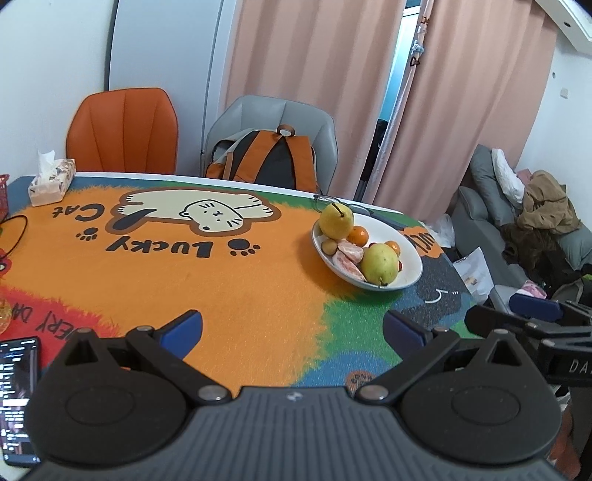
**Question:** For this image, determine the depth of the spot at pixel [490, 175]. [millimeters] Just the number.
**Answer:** 1737

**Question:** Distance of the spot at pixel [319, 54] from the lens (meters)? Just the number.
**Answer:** 1.294

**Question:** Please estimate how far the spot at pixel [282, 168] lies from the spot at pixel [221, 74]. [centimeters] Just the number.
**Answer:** 54.7

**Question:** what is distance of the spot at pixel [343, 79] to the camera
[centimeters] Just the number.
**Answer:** 139.8

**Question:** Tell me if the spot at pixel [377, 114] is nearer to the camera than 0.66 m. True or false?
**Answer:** false

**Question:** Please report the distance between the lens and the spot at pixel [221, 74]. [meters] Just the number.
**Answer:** 0.954

